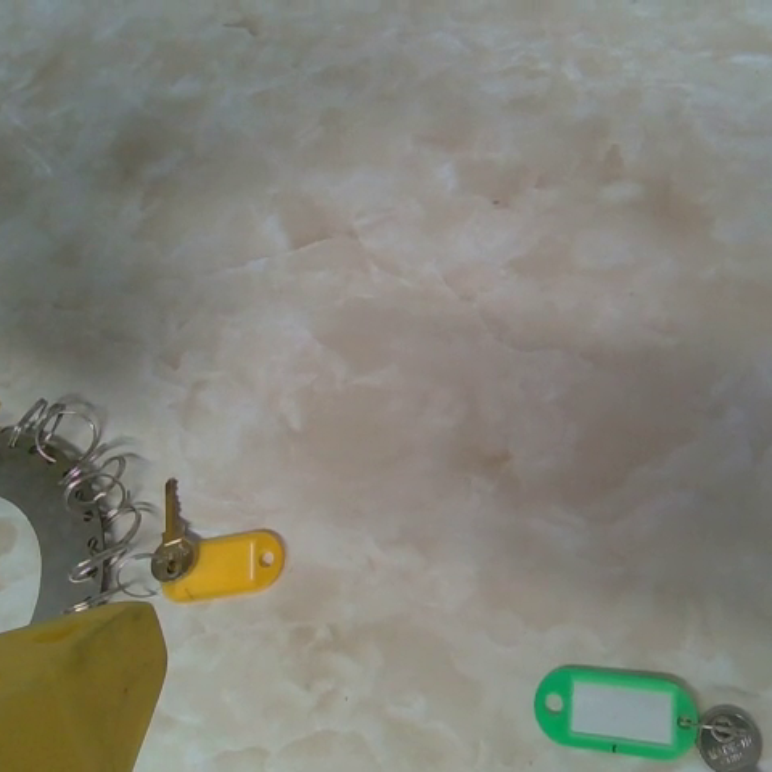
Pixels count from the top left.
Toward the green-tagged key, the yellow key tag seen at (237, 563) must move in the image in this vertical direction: down.
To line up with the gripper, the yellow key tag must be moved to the right in this image.
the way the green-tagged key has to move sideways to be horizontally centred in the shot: left.
